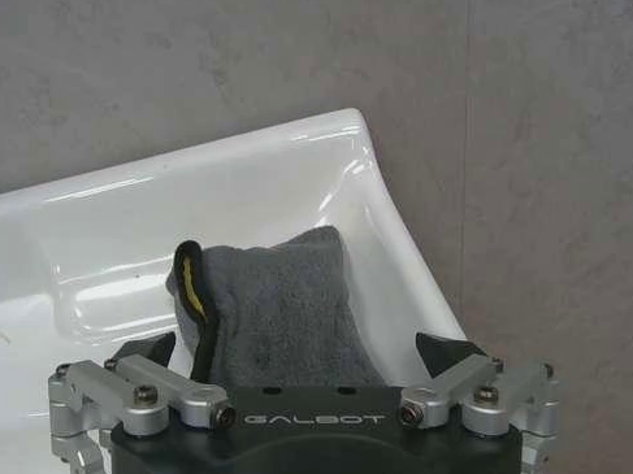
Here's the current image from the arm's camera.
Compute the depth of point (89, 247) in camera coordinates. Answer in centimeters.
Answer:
Around 30.8 cm
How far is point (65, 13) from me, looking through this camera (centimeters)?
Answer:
Around 25.9 cm
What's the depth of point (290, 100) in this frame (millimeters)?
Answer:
Around 318 mm
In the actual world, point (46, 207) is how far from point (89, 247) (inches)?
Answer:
Around 1.4 in
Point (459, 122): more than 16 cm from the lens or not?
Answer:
Yes
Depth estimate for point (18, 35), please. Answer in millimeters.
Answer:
Around 260 mm
